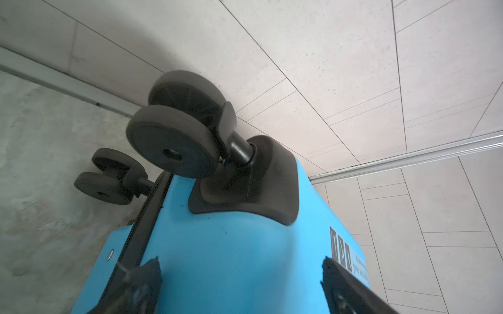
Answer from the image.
**For the fingers to point straight at the blue shell at x=231, y=230, how much horizontal and vertical travel is needed? Measure in cm. Format: JSON Count right and down as positive.**
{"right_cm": -0.6, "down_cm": -1.4}

**The wheel at x=171, y=143 is to the right of the end effector, true? Format: JSON**
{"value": false}

**How much more forward travel do the fingers need to be level with the blue shell at x=231, y=230? Measure in cm. Format: JSON**
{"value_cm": 1.0}

**If the end effector travels 1.7 centimetres straight along where it's pointed, does it stop short of the wheel at x=171, y=143? Format: JSON**
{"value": true}

**Report the wheel at x=171, y=143's offset above or below the gripper's aim line in the tool frame. Measure in cm. Format: JSON Use signs: + is down.**
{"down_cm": -5.3}

